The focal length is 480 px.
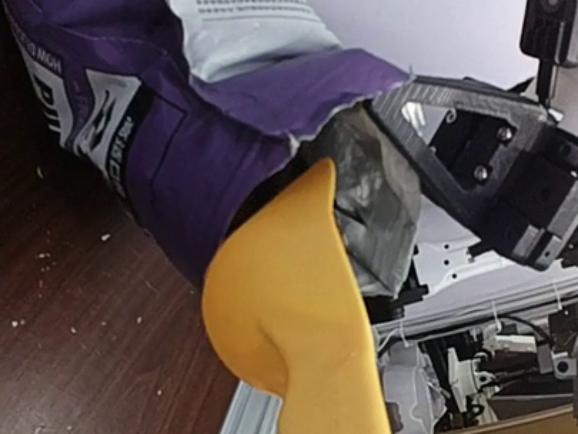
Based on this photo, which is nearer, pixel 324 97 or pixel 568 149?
pixel 324 97

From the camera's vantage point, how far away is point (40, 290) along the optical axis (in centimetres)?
26.6

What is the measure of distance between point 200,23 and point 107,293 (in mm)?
212

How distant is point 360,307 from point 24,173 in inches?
10.06

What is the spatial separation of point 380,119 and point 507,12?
516mm

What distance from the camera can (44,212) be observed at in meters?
0.286

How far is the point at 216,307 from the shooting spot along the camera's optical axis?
131mm

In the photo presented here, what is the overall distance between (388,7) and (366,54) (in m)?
0.488

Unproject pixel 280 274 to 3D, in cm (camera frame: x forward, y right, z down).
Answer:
(12.2, -0.2, 1.5)

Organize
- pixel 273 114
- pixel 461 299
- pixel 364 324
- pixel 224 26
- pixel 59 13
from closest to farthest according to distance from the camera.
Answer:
pixel 364 324 < pixel 273 114 < pixel 224 26 < pixel 59 13 < pixel 461 299

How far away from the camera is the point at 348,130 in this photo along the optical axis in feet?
0.655

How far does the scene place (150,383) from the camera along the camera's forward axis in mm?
325

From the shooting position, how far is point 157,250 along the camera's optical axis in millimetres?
381

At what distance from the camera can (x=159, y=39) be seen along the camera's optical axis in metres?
0.187

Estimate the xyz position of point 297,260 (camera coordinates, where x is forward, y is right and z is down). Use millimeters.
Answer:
(123, 2, 11)

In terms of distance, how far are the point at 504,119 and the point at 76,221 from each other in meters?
0.271

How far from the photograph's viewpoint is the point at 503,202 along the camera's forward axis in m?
0.203

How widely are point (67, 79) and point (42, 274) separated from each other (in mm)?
123

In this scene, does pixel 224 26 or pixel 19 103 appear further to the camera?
pixel 19 103

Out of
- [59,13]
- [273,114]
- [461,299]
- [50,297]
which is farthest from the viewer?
[461,299]

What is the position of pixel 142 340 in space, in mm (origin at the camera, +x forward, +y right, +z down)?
(333, -108, 88)

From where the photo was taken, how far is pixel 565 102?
0.207 metres
